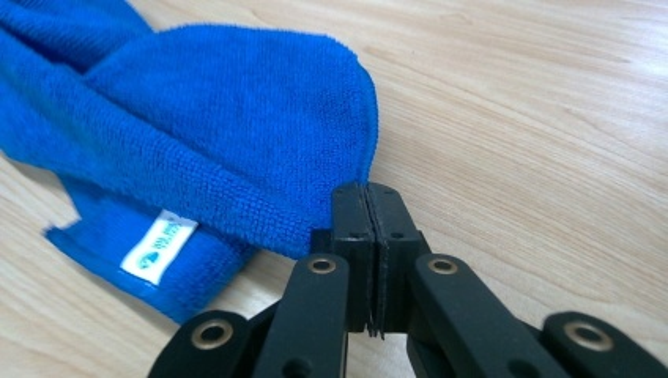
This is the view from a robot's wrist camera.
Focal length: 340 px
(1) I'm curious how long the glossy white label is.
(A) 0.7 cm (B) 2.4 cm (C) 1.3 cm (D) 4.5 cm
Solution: B
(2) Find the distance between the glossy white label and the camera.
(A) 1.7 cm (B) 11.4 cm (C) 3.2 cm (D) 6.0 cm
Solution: B
